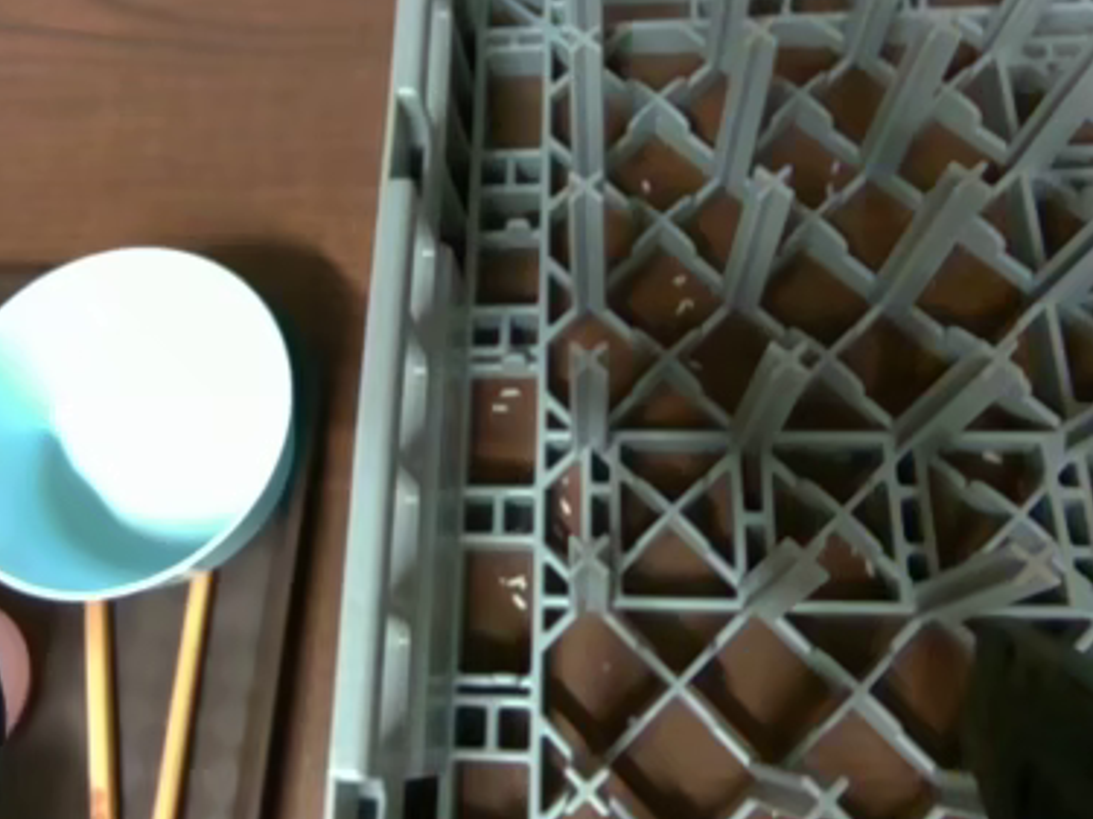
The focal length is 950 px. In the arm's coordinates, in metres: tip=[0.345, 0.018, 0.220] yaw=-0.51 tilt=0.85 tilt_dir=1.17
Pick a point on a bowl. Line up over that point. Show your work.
Bowl: at (115, 415)
Where the gripper would land: (572, 748)
Error right in the picture ≈ -0.164 m
Error up in the picture ≈ 0.113 m
Picture right, in the arm's axes = (cos(yaw), sin(yaw)) = (cos(-0.51), sin(-0.51)) = (0.873, -0.488)
Picture up, in the arm's axes = (-sin(yaw), cos(yaw)) = (0.488, 0.873)
Move = error right × picture right + error up × picture up = -0.164 × (0.873, -0.488) + 0.113 × (0.488, 0.873) = (-0.088, 0.179) m
Goal = tip + move = (0.345, 0.018) + (-0.088, 0.179) = (0.257, 0.197) m
Distance to move = √((-0.088)² + 0.179²) = 0.199 m
Lined up before the move (within 0.02 m)? 0.199 ≥ 0.02, so no
